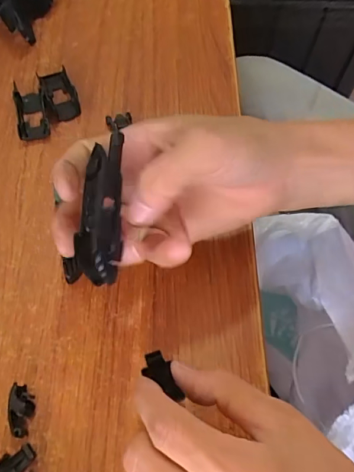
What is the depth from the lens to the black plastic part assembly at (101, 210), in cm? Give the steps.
Edge pixels: (125, 112), (90, 281)
True size across the line of sight ≈ 8.1 cm
Size in pixels = √((125 - 90)² + (281 - 112)²) = 173 px
Focal length ≈ 420 px
Distance = focal length · true size / size in pixels = 420 · 8.1 / 173 = 19.7 cm
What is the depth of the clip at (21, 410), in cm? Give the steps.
Edge pixels: (24, 384), (18, 438)
True size across the line of sight ≈ 2.9 cm
Size in pixels = √((24 - 18)² + (438 - 384)²) = 54 px
Distance = focal length · true size / size in pixels = 420 · 2.9 / 54 = 22.6 cm
